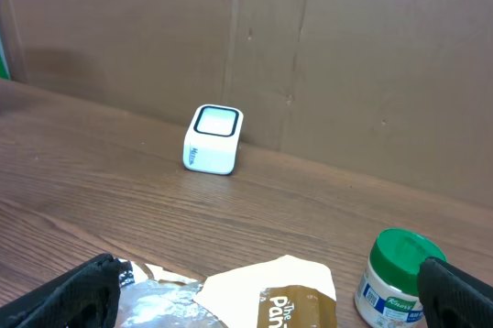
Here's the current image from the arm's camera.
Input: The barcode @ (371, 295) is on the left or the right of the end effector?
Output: Right.
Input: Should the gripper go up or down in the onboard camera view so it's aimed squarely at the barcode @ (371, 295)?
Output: Down.
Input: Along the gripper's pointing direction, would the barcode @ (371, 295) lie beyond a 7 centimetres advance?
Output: Yes.
